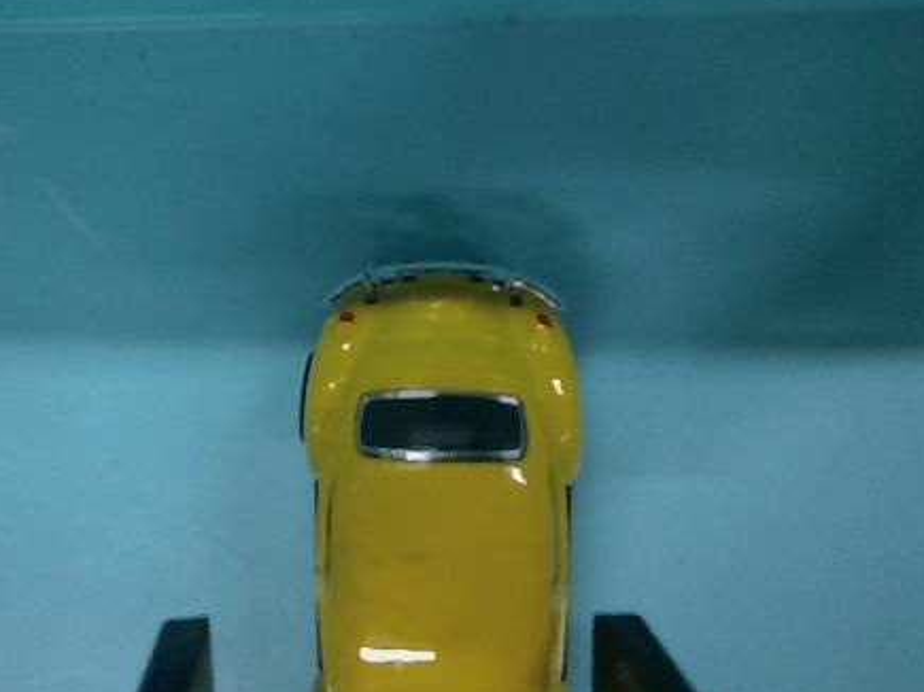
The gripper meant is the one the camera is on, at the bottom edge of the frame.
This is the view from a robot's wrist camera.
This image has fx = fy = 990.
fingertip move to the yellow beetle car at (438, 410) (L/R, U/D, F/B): right by 0.01 m, up by 0.04 m, back by 0.00 m
